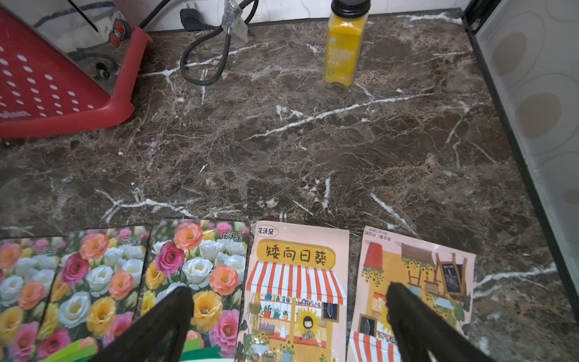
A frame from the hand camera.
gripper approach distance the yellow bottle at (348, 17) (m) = 0.210
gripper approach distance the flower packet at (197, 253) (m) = 0.118
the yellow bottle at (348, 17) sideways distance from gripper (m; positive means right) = 0.064
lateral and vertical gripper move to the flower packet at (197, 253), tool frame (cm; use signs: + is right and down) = (-11.0, 9.5)
